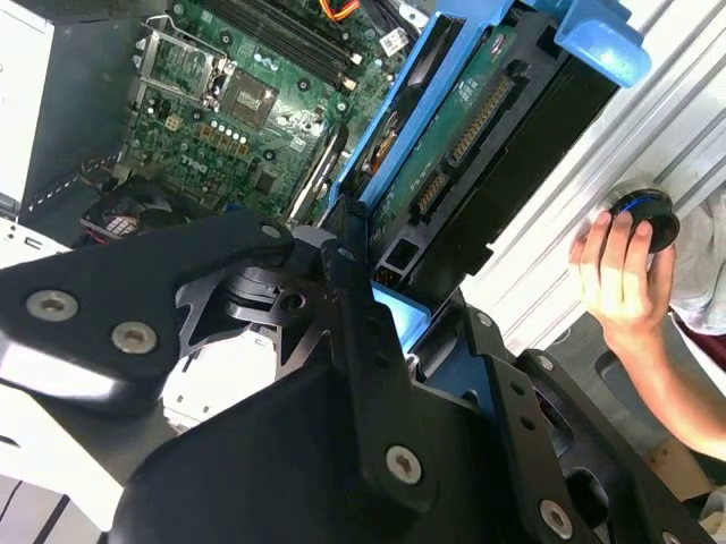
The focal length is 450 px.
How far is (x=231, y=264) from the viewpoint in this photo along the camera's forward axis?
9.4 centimetres

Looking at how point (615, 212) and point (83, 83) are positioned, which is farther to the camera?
point (615, 212)

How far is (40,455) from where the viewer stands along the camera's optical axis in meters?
0.064

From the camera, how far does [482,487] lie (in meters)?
0.074

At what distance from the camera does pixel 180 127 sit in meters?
0.423

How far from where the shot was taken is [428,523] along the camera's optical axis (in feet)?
0.207

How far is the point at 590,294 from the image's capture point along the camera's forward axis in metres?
0.484

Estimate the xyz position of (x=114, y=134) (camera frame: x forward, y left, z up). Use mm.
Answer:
(417, 231, 127)

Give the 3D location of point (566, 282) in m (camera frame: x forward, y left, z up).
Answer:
(0.526, -0.241, -0.015)

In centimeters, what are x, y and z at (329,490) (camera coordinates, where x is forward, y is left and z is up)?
(6.3, 0.4, -3.1)

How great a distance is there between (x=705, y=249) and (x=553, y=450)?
0.800 meters

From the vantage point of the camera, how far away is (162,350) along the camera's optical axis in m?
0.068

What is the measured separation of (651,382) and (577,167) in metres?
0.309

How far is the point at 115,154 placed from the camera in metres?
0.437

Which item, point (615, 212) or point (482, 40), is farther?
point (615, 212)

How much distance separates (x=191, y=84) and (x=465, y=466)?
16.54 inches

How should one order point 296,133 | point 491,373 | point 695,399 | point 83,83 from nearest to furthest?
point 491,373, point 83,83, point 296,133, point 695,399

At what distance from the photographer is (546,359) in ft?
0.400

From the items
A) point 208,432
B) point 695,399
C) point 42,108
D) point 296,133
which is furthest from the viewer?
point 695,399

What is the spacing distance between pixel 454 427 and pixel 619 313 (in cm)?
46.6

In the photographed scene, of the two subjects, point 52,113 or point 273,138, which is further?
point 273,138

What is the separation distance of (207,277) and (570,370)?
1852 millimetres

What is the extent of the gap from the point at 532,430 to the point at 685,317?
36.97 inches
